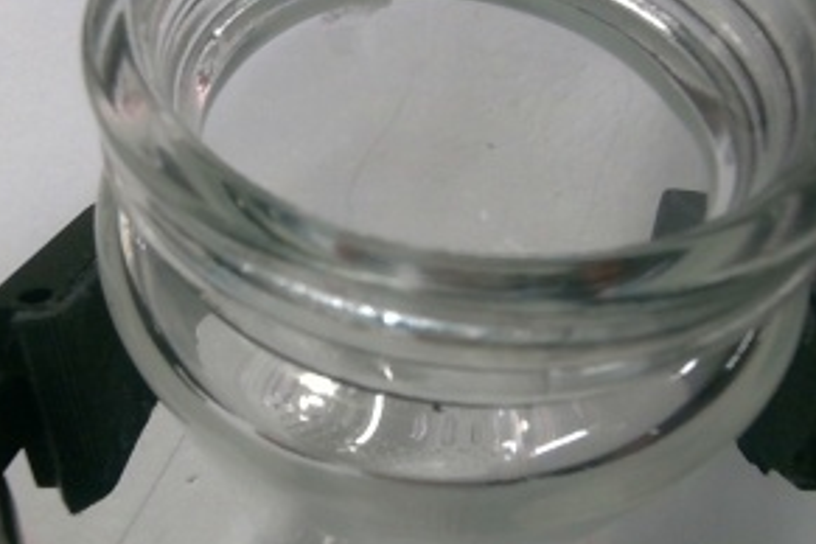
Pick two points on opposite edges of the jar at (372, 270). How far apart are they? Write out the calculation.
True size ≈ 9.5 cm
Edge pixels: (102, 270), (814, 270)
Size in pixels = 814 - 102 = 712 px
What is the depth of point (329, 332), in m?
0.081
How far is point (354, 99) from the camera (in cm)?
24.2
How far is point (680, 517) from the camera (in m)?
0.173
